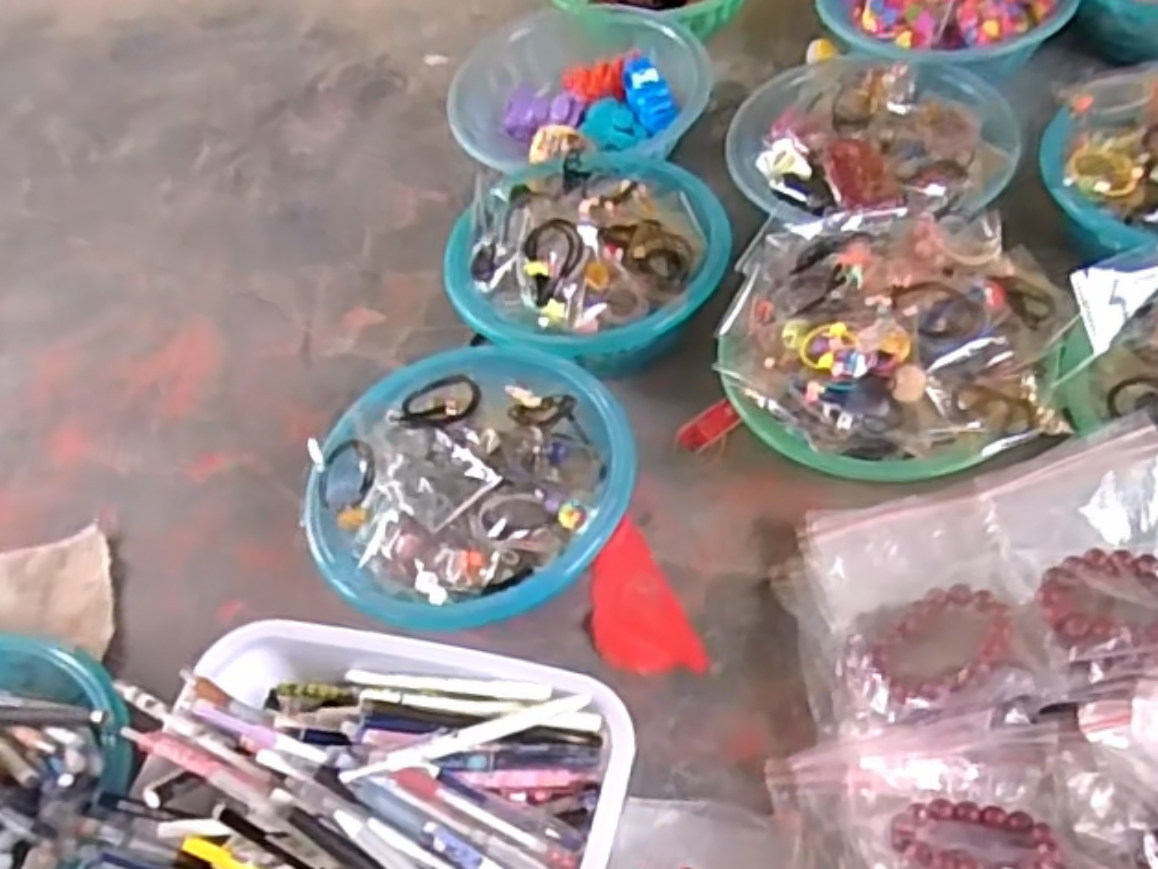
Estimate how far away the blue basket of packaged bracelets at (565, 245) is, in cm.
85.6
